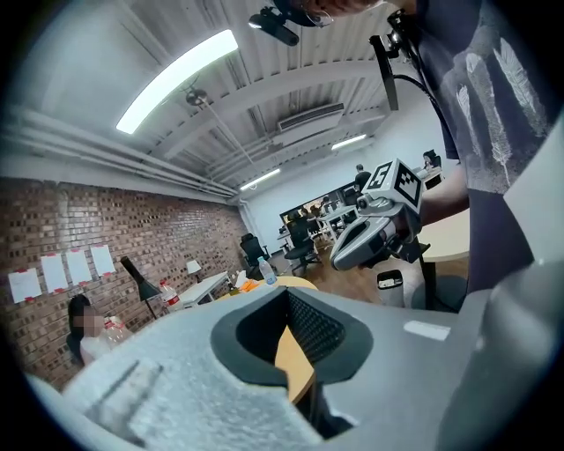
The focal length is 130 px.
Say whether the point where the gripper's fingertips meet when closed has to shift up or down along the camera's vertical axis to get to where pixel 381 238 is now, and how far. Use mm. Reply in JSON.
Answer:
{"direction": "up", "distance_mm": 31}

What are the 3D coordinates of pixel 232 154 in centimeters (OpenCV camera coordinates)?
(-111.6, -149.3, 263.5)

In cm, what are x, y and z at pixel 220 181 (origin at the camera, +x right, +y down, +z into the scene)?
(-158.1, -103.0, 312.2)

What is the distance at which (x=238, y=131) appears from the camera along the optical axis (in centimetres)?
210.8

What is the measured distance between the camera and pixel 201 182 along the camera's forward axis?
254.8 centimetres

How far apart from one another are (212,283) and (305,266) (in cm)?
171.0

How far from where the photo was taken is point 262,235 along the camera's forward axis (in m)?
4.816

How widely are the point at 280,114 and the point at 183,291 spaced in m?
3.382

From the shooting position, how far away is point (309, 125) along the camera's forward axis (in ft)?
7.396

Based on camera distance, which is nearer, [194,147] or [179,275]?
[179,275]

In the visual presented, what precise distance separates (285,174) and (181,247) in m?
3.557

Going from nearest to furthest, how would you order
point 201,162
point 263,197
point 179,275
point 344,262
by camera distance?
point 344,262
point 179,275
point 201,162
point 263,197

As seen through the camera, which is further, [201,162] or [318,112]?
[201,162]

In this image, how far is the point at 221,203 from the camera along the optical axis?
3886 mm

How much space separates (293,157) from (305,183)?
1.003 m

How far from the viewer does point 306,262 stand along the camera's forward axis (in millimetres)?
2551

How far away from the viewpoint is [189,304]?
3.578 ft

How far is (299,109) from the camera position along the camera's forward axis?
2119mm

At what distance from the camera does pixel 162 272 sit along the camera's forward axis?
1.338m

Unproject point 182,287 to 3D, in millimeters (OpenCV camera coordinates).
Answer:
(-1445, 946, 1538)

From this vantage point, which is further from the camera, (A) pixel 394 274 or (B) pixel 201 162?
(B) pixel 201 162

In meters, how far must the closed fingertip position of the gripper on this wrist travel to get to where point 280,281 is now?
0.796

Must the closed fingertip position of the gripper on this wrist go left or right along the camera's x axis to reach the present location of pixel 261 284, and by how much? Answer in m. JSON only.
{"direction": "left", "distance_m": 0.157}

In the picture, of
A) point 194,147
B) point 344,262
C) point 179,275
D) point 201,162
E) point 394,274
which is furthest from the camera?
point 201,162

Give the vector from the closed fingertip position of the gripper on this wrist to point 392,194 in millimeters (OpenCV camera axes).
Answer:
(144, -92, 42)

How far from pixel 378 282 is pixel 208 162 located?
3.472 metres

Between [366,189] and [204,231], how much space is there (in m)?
3.017
